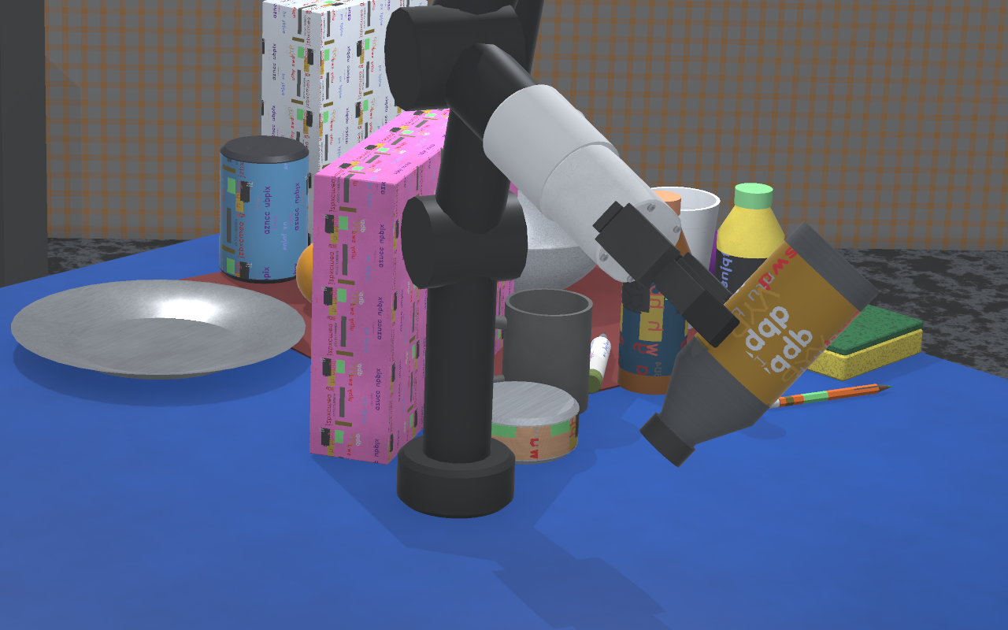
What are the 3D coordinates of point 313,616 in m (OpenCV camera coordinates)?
(-0.119, 0.188, 1.848)

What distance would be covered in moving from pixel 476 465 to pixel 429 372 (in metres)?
0.070

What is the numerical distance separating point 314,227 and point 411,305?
0.096 m

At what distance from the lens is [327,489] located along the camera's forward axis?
80.61 inches

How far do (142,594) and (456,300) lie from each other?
0.290 m

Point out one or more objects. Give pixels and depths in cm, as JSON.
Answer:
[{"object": "can", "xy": [535, 420], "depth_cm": 209.4}, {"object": "mug", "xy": [547, 340], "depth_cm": 216.9}]

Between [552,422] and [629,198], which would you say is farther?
[552,422]

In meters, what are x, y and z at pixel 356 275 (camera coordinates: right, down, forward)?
(-0.103, -0.028, 2.052)

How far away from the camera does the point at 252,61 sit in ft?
18.339

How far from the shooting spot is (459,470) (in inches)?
78.56

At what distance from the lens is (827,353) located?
7.541 feet

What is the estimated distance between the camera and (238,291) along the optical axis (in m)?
2.390

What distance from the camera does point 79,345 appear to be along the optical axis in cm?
229.9

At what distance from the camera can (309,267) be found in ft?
7.829

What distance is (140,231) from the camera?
223.66 inches

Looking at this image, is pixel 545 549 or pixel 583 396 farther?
pixel 583 396

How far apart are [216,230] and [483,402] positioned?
3.736 m

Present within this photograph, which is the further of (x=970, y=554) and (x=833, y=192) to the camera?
(x=833, y=192)
